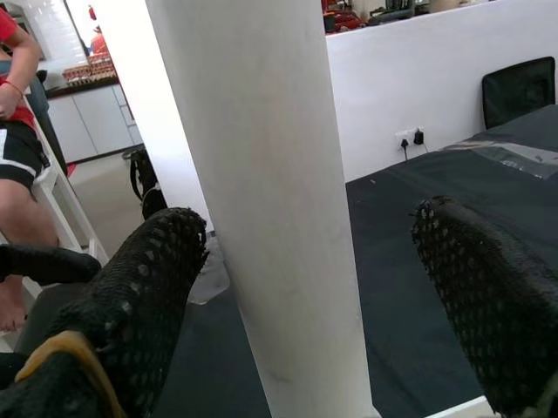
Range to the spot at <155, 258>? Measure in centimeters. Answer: Approx. 7.4 centimeters.
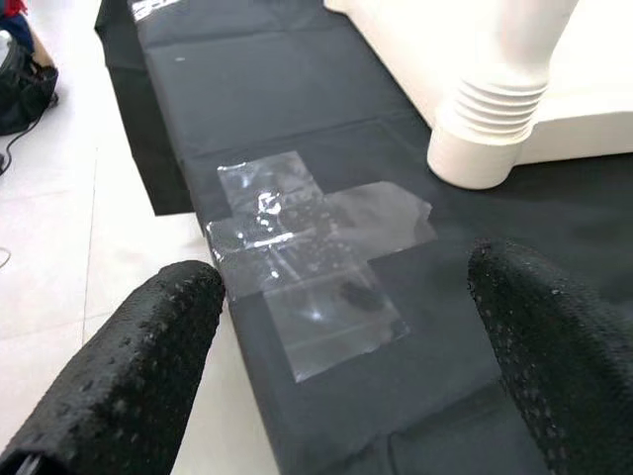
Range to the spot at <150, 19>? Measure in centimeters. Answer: Approx. 41.8 centimeters.
